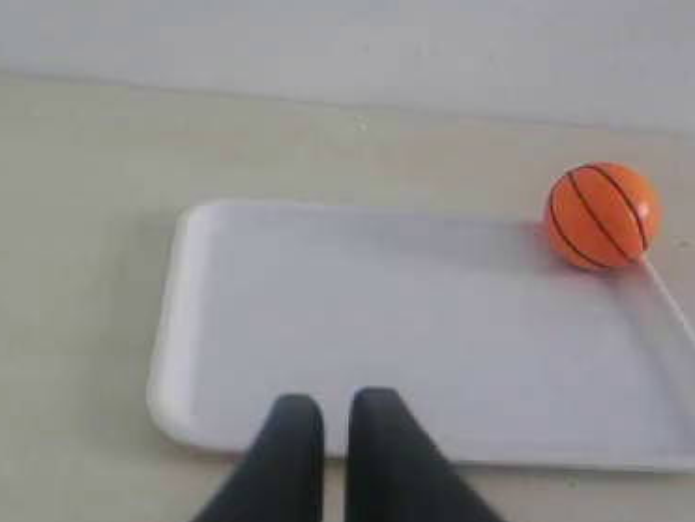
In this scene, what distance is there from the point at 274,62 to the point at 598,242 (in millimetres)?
280

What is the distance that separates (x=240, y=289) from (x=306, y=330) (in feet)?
0.146

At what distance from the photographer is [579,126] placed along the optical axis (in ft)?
2.267

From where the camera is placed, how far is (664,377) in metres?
0.447

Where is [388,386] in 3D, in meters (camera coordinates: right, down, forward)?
(0.019, 0.057, 0.417)

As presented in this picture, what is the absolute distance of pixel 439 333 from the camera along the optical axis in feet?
1.491

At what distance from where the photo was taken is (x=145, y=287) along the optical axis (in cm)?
46.1

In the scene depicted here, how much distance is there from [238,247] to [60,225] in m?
0.098

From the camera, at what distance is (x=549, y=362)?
1.465 ft

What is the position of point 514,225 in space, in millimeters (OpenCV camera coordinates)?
(100, -21, 553)

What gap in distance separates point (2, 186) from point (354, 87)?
10.26 inches

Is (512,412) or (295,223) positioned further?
(295,223)

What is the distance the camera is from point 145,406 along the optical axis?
0.390m

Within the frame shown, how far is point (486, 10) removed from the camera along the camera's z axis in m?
0.636

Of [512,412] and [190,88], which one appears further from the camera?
[190,88]

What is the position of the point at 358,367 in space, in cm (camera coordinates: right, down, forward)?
(0.5, 4.9, 42.6)

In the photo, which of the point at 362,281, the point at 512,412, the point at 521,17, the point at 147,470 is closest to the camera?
the point at 147,470

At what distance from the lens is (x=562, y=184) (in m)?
0.504

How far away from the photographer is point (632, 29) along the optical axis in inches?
25.47

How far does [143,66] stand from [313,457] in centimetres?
59.6

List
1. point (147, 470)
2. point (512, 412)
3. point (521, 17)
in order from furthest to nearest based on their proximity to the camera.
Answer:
point (521, 17) > point (512, 412) > point (147, 470)

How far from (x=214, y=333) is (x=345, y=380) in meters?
0.067
